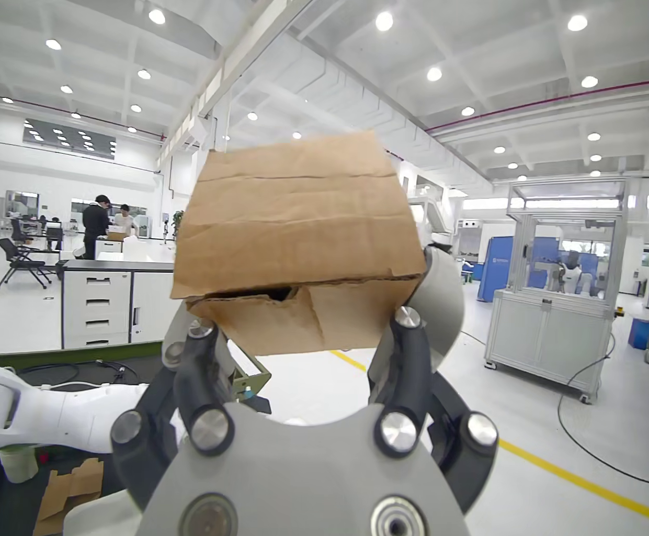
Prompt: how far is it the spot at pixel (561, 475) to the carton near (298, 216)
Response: 2.33 m

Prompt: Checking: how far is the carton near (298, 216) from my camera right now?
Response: 0.09 m

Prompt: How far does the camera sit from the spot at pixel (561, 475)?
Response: 1.41 m

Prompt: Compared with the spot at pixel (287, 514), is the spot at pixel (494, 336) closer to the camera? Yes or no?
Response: No

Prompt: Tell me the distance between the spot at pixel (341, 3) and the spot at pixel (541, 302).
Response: 4.10 m

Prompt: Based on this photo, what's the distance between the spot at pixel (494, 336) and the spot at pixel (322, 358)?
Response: 1.96 m

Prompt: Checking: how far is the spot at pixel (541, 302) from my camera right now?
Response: 2.54 m

